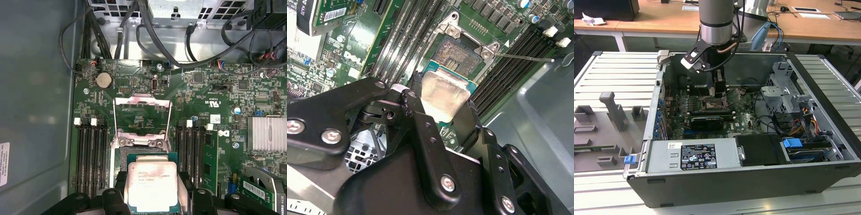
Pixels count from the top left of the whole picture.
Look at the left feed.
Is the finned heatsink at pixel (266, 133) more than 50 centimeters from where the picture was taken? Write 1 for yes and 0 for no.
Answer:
0
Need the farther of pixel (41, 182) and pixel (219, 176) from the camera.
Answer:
Pixel (219, 176)
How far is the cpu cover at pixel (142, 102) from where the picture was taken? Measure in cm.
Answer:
23.1 centimeters
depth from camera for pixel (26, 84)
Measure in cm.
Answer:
14.3 centimeters
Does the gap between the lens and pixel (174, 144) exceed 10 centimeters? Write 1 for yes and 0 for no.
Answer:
1
